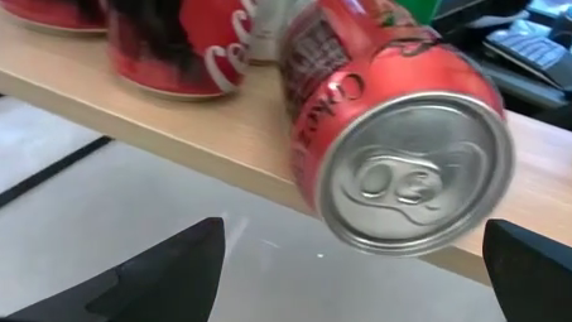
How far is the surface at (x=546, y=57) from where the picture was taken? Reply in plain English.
Along the camera's viewing axis, the surface at (x=546, y=57) is 863 mm out.
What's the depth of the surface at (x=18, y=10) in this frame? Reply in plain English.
The distance between the camera and the surface at (x=18, y=10) comes out to 210 mm.
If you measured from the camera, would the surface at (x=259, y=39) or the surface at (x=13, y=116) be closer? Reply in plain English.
Of the two, the surface at (x=259, y=39) and the surface at (x=13, y=116), the one nearest the camera is the surface at (x=259, y=39).
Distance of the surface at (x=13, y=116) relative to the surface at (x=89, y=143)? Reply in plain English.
The Euclidean distance from the surface at (x=89, y=143) to the surface at (x=13, y=116) measures 81 mm.
